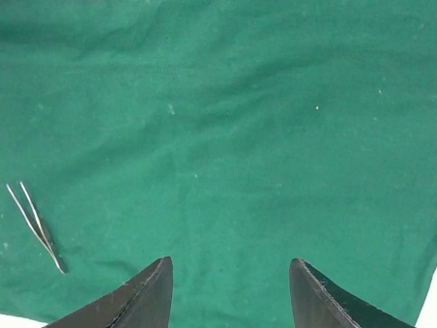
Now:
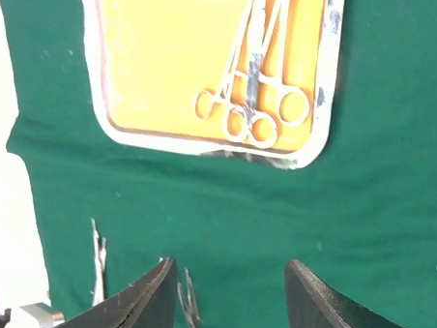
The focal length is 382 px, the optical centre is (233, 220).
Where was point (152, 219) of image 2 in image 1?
out of view
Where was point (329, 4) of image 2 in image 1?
out of view
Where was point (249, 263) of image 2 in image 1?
[95, 153]
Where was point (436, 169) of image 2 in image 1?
out of view
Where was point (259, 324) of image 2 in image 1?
[128, 231]
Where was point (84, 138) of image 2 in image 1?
out of view
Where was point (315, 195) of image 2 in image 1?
[147, 32]
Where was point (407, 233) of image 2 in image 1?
[272, 63]
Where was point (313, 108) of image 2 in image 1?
out of view
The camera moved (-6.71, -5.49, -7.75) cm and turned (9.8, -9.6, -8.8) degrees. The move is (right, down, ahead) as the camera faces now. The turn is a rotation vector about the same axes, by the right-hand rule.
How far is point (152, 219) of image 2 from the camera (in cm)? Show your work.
In image 1: out of view, so can't triangulate
Depth by eye ≈ 43.8 cm
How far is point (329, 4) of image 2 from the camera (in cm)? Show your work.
In image 1: out of view, so can't triangulate
Depth by eye ≈ 27.2 cm
